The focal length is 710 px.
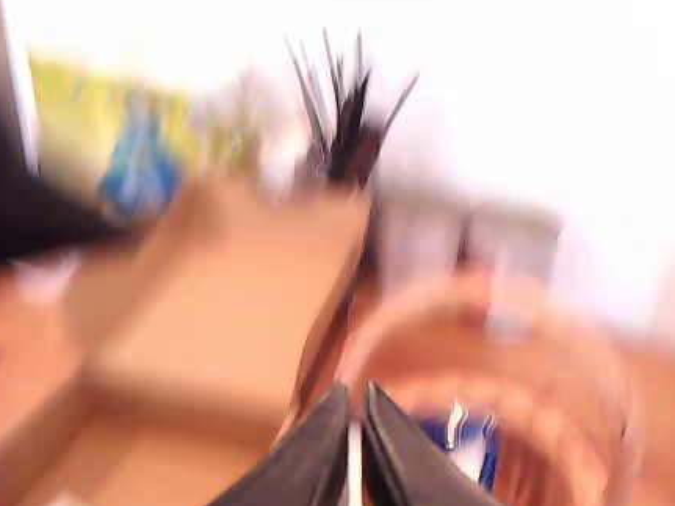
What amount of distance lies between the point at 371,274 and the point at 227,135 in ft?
0.822

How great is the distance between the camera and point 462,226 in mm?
774

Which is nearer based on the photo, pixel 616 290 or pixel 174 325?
pixel 174 325

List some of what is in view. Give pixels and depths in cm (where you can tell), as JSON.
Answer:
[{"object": "box", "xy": [223, 332], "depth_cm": 64.5}, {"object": "basket", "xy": [505, 392]}]

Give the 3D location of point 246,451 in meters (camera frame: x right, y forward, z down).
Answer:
(-0.076, 0.594, 0.167)

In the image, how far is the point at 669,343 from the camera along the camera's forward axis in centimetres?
78.2

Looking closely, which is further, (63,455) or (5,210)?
(63,455)

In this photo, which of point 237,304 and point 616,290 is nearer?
point 237,304

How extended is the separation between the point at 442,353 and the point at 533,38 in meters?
0.339

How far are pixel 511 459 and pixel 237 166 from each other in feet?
1.706

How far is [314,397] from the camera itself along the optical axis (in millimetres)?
690

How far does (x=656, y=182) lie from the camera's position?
72.2 centimetres

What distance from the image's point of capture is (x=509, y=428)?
0.498m

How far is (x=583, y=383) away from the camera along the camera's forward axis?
2.371 feet

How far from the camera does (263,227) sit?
74.3 cm

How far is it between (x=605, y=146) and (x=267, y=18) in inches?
16.47

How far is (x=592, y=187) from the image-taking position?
0.756 metres

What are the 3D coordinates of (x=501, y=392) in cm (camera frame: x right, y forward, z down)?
(16.4, 70.6, 13.9)
